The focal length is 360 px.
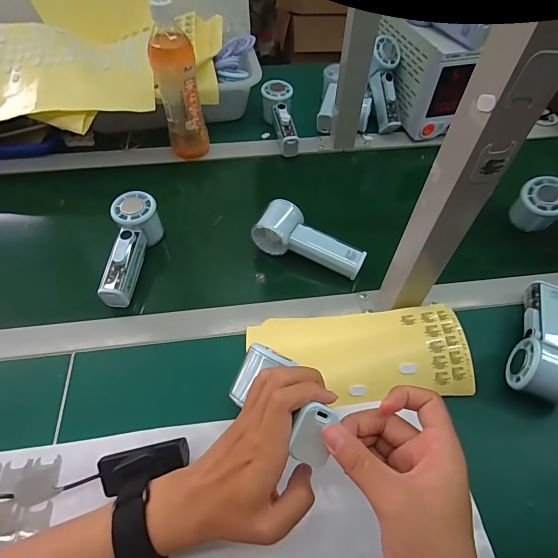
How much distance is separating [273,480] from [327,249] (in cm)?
30.3

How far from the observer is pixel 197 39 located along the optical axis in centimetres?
66.7

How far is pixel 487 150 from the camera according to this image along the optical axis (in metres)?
0.27

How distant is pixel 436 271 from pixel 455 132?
0.502ft

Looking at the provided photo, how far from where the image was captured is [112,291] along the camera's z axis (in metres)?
0.43

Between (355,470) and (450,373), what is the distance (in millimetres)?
217

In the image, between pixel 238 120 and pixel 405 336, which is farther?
pixel 238 120

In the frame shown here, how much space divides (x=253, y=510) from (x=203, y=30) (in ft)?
2.48

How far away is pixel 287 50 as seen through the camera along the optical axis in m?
2.13

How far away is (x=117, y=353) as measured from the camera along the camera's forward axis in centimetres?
41.6

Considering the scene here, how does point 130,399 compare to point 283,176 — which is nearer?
point 130,399

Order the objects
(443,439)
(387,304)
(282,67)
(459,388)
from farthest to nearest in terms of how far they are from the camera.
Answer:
(282,67) > (387,304) > (459,388) > (443,439)

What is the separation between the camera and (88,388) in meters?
0.40

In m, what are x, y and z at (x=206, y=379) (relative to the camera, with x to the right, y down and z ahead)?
(-0.083, 0.116, 0.418)

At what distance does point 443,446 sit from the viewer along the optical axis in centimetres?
22.2

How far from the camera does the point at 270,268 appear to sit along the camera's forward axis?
53.9 centimetres

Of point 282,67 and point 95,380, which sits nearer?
point 95,380

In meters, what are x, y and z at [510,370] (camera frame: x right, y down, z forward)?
(0.254, 0.101, 0.399)

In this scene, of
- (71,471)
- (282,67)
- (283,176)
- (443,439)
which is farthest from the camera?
(282,67)

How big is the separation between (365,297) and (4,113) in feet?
1.90

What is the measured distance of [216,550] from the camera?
0.31 m

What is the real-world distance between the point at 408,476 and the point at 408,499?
0.02 meters

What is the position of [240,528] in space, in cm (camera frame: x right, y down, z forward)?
(-2.6, 16.5, 24.1)
